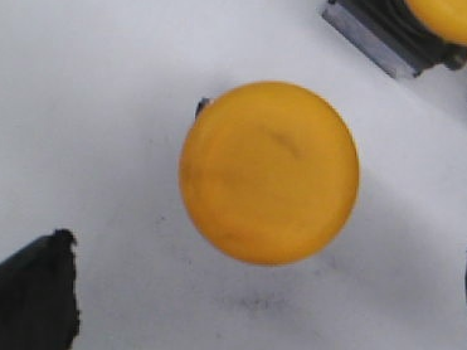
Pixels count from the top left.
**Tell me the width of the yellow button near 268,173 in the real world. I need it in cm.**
About 3.8 cm across.

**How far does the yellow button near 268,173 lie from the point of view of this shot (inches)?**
I'd say 5.1 in.

